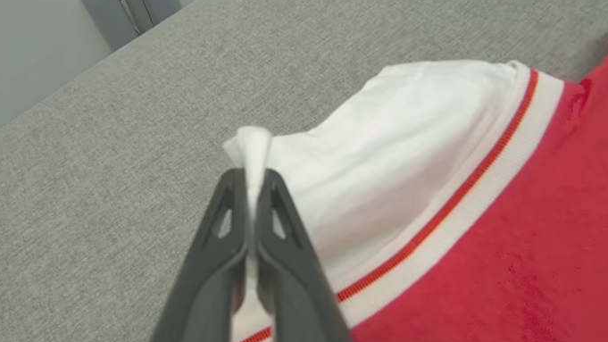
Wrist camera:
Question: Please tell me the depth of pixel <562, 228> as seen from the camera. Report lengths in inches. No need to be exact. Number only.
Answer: 7

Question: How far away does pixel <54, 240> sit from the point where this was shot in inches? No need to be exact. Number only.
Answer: 7

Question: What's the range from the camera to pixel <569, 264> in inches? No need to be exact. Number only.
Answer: 7

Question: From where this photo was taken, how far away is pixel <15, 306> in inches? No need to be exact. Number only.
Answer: 7

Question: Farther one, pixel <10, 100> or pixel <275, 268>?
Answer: pixel <10, 100>

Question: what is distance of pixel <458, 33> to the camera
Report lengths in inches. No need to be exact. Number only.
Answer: 9

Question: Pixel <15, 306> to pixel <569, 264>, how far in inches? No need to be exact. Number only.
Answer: 9

